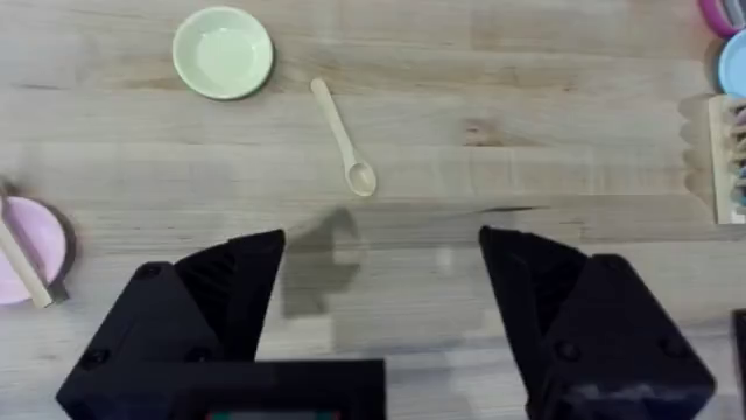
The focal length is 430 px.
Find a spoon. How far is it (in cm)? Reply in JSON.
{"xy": [358, 170], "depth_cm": 36.6}
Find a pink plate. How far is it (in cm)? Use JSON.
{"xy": [32, 221], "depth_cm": 32.0}
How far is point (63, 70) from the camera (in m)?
0.343
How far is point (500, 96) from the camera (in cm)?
39.7
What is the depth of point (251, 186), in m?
0.355
